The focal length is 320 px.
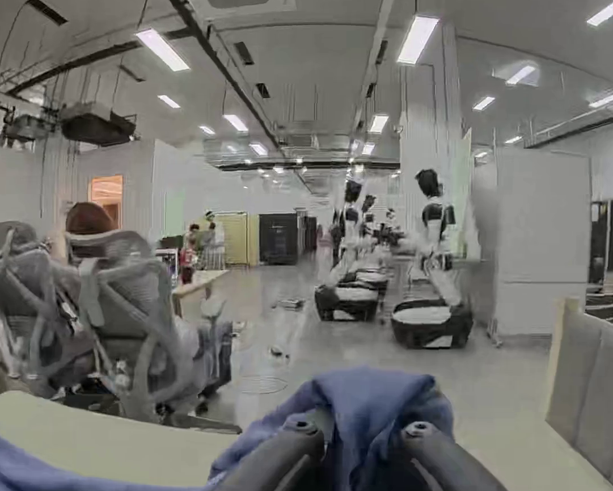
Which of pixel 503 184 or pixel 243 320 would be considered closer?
pixel 503 184

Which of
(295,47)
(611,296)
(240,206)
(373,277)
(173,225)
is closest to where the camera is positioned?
(611,296)

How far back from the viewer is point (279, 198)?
7.635 meters

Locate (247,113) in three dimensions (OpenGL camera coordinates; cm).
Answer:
(-143.4, 300.3, -705.0)

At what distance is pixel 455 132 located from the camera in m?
5.100

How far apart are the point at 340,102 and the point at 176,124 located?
3.965 m

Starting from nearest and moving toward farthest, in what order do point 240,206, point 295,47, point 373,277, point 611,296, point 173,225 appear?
1. point 611,296
2. point 373,277
3. point 295,47
4. point 173,225
5. point 240,206

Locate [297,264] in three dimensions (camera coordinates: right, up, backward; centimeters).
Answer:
(-21.6, -42.9, -749.0)

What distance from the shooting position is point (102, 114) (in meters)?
5.402

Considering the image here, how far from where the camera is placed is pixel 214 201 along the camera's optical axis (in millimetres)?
7527

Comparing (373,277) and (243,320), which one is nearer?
(243,320)

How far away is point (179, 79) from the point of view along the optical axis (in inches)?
241.39

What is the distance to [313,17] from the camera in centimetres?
494.9

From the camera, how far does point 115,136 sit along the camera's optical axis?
6044mm

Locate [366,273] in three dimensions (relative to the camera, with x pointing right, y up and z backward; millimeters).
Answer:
(780, -362, -4141)

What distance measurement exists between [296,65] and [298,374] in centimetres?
640.4

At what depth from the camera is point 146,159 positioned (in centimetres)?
630.1

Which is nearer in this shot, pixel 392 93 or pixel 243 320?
pixel 243 320

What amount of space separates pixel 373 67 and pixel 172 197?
4912 mm

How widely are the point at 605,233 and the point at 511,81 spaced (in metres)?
4.246

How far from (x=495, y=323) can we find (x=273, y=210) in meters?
5.891

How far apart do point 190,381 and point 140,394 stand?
0.694ft

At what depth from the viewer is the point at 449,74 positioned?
5.018 meters
